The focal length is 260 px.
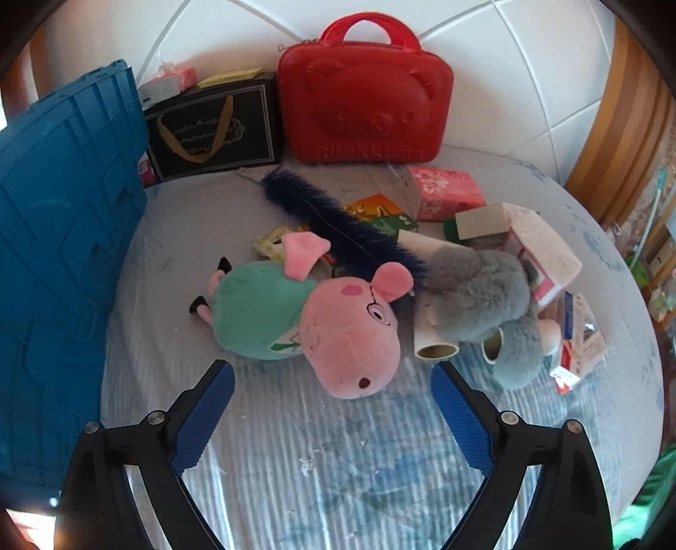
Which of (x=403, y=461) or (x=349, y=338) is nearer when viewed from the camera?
(x=349, y=338)

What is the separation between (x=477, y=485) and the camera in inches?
6.95

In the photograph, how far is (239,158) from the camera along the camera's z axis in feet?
1.429

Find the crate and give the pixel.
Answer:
[64, 237]

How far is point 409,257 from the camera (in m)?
0.271

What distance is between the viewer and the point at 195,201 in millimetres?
407

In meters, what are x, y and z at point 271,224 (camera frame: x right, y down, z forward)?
(-0.091, -0.093, 0.366)

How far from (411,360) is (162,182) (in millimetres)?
571

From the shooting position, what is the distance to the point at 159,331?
0.269 metres

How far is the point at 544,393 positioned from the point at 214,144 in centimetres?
64.8

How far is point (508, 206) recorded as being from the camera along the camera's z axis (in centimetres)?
24.1

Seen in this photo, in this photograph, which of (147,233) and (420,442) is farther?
(147,233)

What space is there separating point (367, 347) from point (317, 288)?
7.0 centimetres

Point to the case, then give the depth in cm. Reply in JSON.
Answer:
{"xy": [363, 110], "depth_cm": 34.0}

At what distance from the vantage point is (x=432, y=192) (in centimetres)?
33.9

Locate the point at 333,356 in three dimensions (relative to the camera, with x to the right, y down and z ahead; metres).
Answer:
(0.000, 0.046, 0.172)

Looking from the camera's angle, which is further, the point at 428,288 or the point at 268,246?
the point at 268,246

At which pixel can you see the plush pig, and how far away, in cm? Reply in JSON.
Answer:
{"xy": [313, 326], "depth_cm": 19.4}

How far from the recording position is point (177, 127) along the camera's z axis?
0.348 meters

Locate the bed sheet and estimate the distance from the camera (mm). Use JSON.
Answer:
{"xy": [338, 457], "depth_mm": 205}

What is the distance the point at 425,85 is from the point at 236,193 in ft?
1.226
